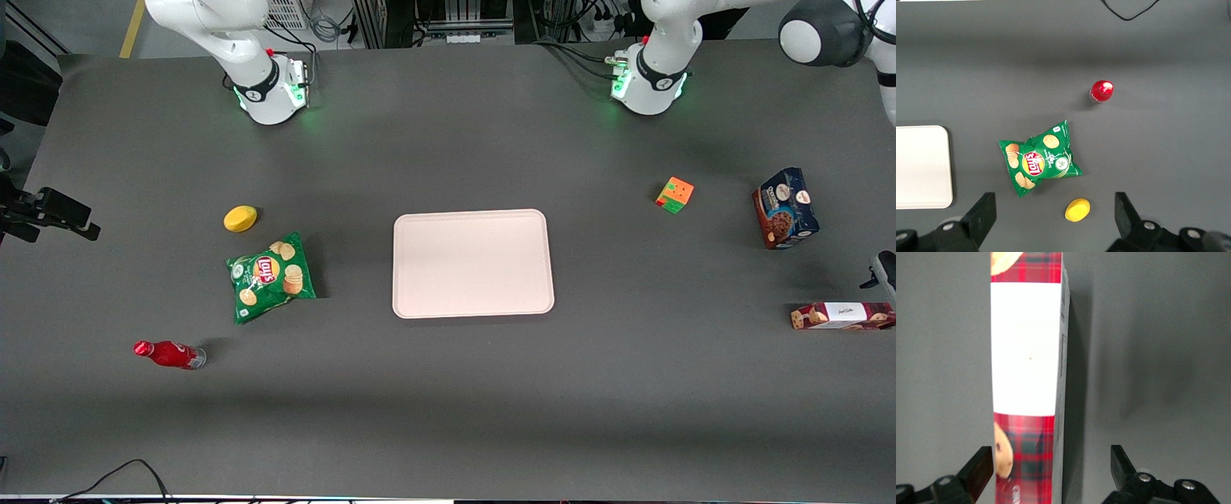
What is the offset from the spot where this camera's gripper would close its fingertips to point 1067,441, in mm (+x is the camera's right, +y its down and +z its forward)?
(15, 11, 47)

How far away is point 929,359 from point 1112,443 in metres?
0.209

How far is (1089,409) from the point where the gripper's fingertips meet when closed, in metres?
0.058

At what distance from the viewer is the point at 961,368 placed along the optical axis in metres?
0.210

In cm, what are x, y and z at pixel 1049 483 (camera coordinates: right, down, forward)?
(-1.0, 6.3, 12.5)

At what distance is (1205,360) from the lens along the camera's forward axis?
0.605ft

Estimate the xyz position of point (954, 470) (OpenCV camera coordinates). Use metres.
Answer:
(-0.126, 0.101, 0.228)

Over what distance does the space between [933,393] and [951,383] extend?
0.024 m

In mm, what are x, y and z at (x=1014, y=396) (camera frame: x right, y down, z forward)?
(-29, 9, 117)

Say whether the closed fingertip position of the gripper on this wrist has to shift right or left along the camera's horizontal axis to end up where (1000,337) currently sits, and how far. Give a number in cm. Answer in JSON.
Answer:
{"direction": "left", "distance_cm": 2.4}

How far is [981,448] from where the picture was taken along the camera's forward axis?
0.140 m

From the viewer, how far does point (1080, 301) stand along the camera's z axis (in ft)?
0.616

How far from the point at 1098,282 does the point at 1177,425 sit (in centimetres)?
15.5

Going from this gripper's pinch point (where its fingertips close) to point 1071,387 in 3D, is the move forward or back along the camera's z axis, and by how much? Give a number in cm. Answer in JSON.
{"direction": "forward", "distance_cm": 3.8}

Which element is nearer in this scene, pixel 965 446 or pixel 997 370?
pixel 997 370

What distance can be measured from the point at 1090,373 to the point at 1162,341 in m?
0.072

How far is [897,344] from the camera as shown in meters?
0.212

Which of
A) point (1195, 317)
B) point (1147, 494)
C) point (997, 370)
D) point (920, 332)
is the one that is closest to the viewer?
point (1147, 494)

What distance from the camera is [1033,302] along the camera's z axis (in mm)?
110

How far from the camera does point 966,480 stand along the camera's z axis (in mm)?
112

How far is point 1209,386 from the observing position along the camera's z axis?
18.8 cm

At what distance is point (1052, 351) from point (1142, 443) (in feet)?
0.480

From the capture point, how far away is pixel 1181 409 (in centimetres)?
19.3

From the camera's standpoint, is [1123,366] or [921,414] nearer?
[1123,366]

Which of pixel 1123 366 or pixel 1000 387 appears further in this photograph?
pixel 1123 366

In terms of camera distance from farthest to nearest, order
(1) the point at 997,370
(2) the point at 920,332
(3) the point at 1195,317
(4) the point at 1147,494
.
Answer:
(2) the point at 920,332
(3) the point at 1195,317
(1) the point at 997,370
(4) the point at 1147,494
